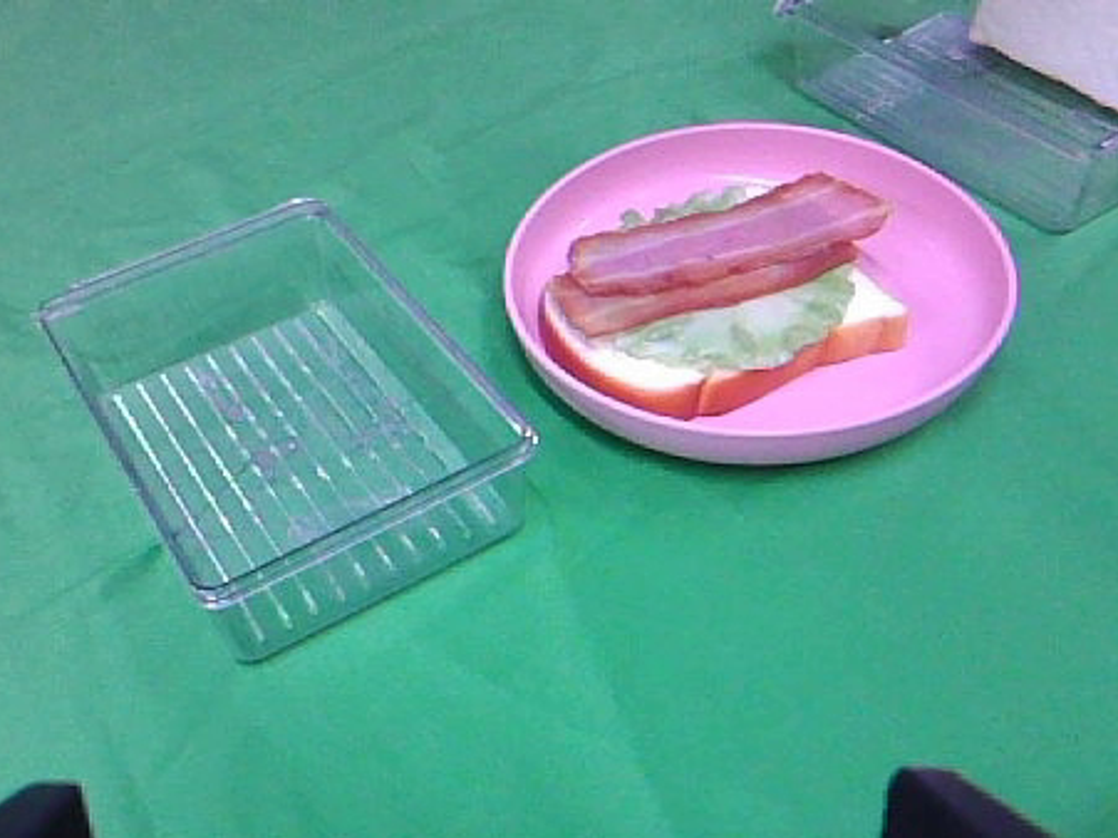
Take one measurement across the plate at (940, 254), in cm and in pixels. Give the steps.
Actual size ≈ 20.7 cm
Edges: (506, 292), (1017, 292)
Size in pixels = 1017 - 506 = 511 px
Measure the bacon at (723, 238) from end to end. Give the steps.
Actual size ≈ 13.6 cm
Edges: (575, 279), (876, 196)
Size in pixels = sqrt((876 - 575)^2 + (279 - 196)^2) = 312 px
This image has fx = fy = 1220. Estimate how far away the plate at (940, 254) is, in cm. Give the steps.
Depth = focal length * actual size / size in pixels = 1220 * 20.7 / 511 = 49.4 cm
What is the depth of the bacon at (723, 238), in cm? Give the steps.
Depth = focal length * actual size / size in pixels = 1220 * 13.6 / 312 = 53.2 cm
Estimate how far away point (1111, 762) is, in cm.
39.0
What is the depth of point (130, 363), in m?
0.541
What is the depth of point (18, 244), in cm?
62.1
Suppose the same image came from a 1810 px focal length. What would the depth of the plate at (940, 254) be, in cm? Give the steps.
Depth = focal length * actual size / size in pixels = 1810 * 20.7 / 511 = 73.3 cm
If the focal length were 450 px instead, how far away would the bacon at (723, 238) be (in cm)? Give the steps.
Depth = focal length * actual size / size in pixels = 450 * 13.6 / 312 = 19.6 cm
